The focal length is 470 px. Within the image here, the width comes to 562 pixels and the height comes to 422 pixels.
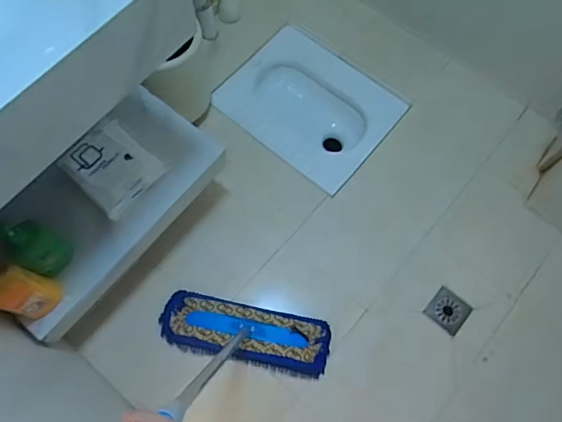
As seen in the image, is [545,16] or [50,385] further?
[545,16]

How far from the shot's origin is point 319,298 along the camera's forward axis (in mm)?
1381

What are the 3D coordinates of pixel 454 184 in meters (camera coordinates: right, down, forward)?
(0.578, -0.087, 1.574)

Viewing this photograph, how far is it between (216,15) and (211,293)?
1054mm

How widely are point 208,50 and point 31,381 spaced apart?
124.6 centimetres

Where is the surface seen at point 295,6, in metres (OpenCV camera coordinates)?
(0.054, -0.775, 1.795)

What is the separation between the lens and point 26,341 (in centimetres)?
102.8

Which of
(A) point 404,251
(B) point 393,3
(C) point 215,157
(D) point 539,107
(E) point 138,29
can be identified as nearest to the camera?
(E) point 138,29

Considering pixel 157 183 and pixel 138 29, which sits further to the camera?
pixel 157 183

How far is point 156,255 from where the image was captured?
4.577ft

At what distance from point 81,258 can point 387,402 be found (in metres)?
0.87

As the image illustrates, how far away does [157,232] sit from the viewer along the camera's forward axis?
1217 mm

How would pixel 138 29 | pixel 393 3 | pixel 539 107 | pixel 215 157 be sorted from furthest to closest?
pixel 393 3
pixel 539 107
pixel 215 157
pixel 138 29

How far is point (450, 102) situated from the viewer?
5.461ft

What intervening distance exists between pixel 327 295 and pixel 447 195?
0.53m

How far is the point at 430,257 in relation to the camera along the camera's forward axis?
1.42 metres

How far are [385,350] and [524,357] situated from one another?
0.43m

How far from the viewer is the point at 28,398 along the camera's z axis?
102.2 centimetres

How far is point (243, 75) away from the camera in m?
1.73

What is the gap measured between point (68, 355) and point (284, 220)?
2.264 feet

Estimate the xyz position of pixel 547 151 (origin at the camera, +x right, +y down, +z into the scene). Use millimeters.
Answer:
(877, -197, 1555)

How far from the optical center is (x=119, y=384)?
4.118 ft
